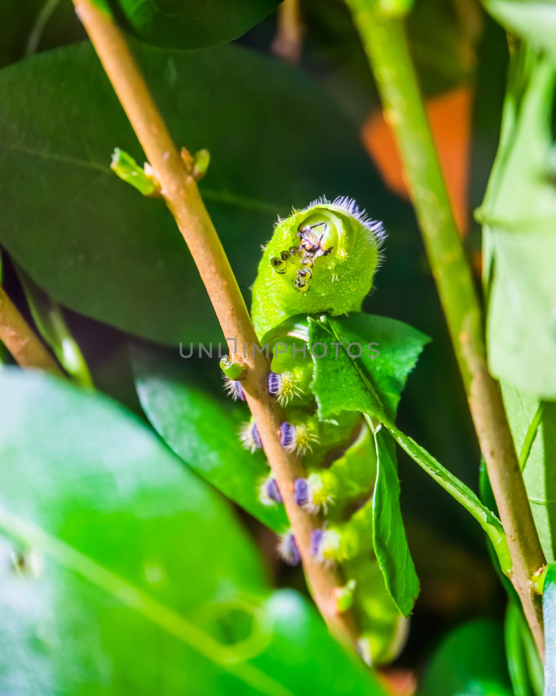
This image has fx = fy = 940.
> Measure the straight-line distance from the thin twig at (451, 287) to the glossy leaf at (357, 396).
It comes to 23mm.
> From the camera, how far is the glossy leaf at (357, 396)?
That's 119mm.
> Find the distance between the thin twig at (451, 287) and the camera.
About 103mm.
> How broad is the thin twig at (451, 287)?
Just about 3mm.
